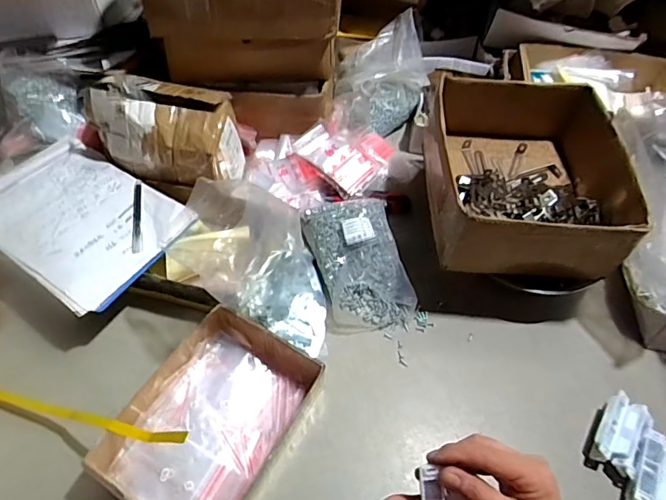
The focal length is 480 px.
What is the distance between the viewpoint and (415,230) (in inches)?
31.83

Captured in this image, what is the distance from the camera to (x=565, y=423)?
26.05 inches

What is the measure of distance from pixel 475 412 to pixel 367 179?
0.424m

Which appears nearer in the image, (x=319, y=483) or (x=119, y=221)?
(x=319, y=483)

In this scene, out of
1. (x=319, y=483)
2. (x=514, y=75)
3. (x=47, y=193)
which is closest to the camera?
(x=319, y=483)

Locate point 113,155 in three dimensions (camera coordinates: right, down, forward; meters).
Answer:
(-0.355, -0.153, 0.757)

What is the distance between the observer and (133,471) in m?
0.562

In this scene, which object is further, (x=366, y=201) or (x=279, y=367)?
(x=366, y=201)

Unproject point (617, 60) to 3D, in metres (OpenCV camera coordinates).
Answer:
(0.553, -0.368, 0.966)

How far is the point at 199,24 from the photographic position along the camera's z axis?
74.3 centimetres

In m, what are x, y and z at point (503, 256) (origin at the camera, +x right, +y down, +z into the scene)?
(0.232, 0.009, 0.668)

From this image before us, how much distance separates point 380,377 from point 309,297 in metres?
0.154

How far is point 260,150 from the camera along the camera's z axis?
914 mm

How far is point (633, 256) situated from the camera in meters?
0.695

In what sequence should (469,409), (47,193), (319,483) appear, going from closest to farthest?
(319,483)
(469,409)
(47,193)

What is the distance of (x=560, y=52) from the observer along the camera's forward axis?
99.1cm

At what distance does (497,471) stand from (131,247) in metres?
0.543

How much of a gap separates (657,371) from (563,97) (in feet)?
1.424

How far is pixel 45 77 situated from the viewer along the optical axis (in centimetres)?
82.6

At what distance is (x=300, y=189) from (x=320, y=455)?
1.486 feet

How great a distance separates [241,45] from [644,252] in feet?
2.226

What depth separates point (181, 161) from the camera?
2.451 ft
